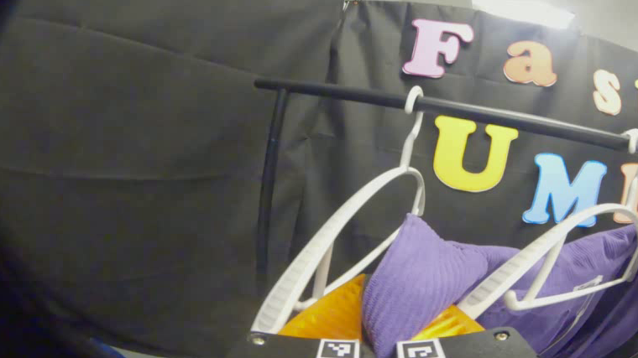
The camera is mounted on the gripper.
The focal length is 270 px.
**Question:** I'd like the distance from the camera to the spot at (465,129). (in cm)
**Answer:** Around 90.1 cm.

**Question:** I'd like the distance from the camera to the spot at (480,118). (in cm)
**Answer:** Around 23.0 cm.

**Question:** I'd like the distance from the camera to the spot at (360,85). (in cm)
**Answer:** Around 106.0 cm.

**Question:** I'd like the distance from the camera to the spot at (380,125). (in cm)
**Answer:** Around 102.3 cm.

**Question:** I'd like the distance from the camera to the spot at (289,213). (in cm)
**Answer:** Around 108.0 cm.

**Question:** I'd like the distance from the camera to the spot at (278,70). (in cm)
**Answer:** Around 94.8 cm.

